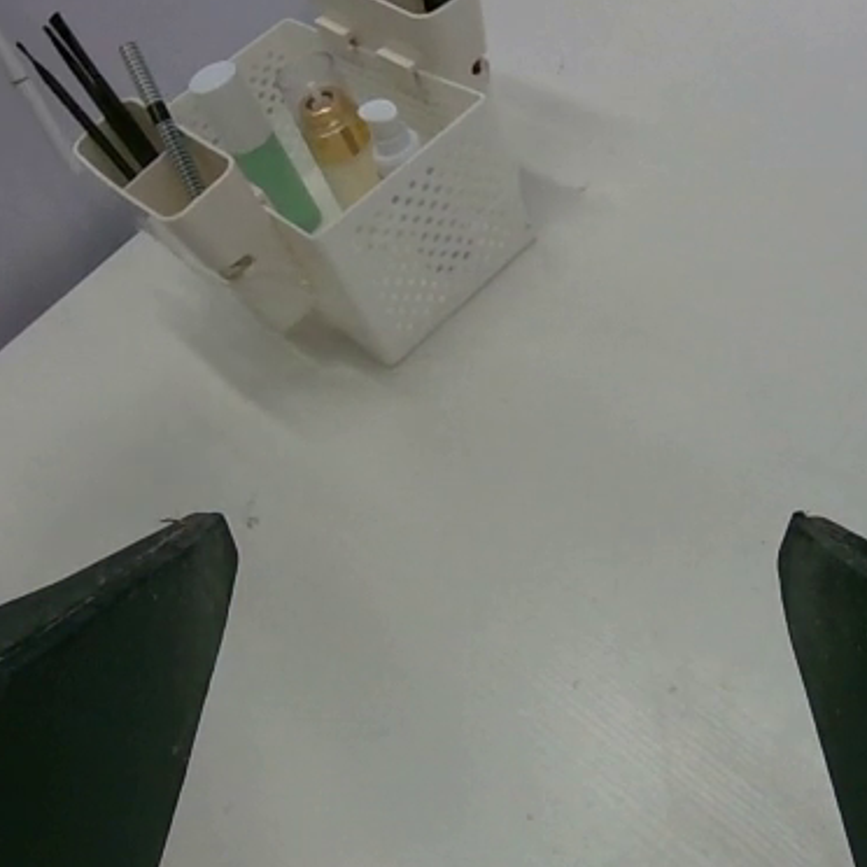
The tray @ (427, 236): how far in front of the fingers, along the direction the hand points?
Roughly 30.0 cm.
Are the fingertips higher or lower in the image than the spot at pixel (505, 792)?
Higher.
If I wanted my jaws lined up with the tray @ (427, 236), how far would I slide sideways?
Left 4.0 cm.
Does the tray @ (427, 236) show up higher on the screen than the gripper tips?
Yes.
